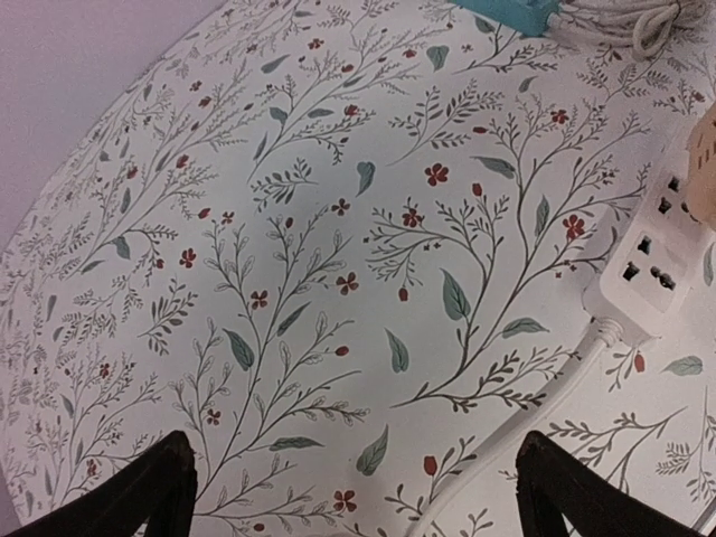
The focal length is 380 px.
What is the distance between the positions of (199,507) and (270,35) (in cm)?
44.5

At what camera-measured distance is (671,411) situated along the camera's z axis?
0.506 feet

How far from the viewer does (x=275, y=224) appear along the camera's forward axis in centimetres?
26.9

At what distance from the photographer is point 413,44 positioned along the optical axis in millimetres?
296

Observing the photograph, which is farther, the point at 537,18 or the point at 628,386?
the point at 537,18

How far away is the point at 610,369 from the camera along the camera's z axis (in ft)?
0.575

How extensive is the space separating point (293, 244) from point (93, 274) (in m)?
0.224

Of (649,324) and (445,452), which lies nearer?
(649,324)

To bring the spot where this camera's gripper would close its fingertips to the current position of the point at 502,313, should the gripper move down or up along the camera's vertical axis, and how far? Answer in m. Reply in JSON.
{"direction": "up", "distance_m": 0.024}

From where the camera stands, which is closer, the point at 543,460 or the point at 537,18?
the point at 543,460

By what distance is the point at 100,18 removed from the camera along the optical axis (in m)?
0.332

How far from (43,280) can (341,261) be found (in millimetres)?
373

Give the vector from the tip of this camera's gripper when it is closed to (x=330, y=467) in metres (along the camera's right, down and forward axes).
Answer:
(-0.014, 0.067, 0.109)

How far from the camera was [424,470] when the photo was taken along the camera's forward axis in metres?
0.187

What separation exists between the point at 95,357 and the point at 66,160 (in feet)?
1.039

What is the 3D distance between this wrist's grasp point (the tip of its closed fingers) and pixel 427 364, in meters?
0.122

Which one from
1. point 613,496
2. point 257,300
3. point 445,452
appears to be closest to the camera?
point 613,496

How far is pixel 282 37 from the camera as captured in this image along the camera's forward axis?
0.353m

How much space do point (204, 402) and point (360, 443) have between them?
113mm

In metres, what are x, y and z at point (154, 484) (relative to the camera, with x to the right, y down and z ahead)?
(-0.046, 0.052, 0.070)

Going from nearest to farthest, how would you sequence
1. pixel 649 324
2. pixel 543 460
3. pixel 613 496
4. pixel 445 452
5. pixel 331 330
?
pixel 613 496 < pixel 543 460 < pixel 649 324 < pixel 445 452 < pixel 331 330

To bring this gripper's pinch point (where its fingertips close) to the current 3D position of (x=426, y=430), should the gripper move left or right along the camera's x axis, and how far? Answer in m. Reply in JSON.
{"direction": "right", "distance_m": 0.040}

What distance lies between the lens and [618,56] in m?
0.237

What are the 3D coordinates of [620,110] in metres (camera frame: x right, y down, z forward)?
(0.199, -0.114, 0.222)

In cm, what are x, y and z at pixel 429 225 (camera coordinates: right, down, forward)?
(4.7, -2.4, 23.6)

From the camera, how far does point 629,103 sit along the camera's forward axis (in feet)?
0.728

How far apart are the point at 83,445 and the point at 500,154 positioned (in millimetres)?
416
